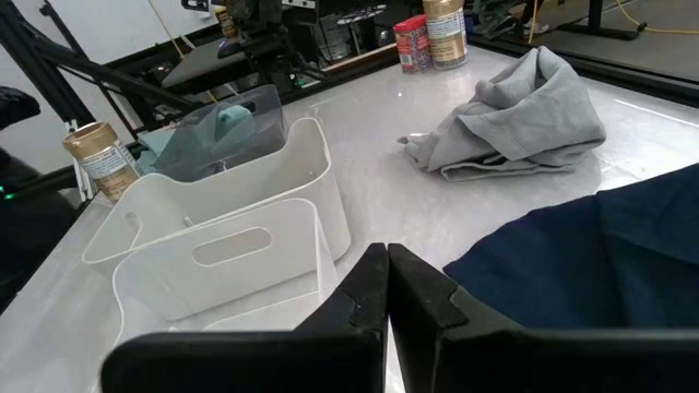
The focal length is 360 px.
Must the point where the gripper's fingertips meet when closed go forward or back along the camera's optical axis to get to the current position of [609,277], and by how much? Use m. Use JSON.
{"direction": "forward", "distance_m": 0.092}

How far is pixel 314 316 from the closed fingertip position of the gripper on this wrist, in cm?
5.0

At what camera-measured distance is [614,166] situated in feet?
0.956

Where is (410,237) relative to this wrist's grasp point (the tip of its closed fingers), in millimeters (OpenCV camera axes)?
(34, 14, 181)

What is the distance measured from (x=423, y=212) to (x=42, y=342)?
0.365 meters

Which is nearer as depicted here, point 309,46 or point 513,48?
point 513,48

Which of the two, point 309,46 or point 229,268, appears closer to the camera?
point 229,268

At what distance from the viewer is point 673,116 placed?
0.323 meters

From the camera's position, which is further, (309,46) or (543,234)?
(309,46)

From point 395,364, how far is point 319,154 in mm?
217

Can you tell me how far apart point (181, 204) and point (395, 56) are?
0.544m

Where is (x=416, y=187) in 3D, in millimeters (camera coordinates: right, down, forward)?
(59, -10, 346)

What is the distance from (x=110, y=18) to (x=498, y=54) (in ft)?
11.642

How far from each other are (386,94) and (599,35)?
3239 millimetres

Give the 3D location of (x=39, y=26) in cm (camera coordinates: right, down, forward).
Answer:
(-257.6, -139.3, 285.9)

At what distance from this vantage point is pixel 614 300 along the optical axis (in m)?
0.191

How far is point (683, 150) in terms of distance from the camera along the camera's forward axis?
0.284 meters

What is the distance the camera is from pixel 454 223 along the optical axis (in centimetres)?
28.9

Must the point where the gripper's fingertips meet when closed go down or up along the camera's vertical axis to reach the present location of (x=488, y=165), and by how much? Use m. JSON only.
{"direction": "up", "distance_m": 0.048}

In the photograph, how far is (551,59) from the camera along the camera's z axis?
33.0 centimetres

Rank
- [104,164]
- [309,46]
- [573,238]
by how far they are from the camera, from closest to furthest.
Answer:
[573,238]
[104,164]
[309,46]

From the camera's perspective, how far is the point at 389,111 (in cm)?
52.3

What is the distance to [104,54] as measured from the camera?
120.66 inches

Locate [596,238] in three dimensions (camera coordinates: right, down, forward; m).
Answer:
(0.151, 0.026, 0.220)

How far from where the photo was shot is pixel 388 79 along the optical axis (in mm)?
652

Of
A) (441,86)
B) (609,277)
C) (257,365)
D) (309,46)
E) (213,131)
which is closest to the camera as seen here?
(257,365)

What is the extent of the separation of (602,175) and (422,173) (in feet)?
0.506
